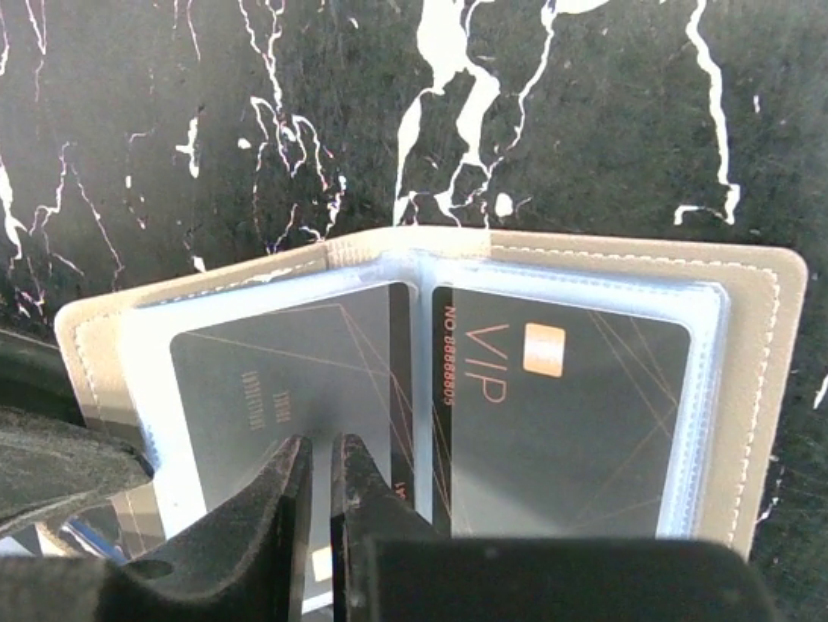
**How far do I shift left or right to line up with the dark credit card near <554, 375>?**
5.2 cm right

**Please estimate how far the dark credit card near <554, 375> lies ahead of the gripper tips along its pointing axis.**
roughly 0.8 cm

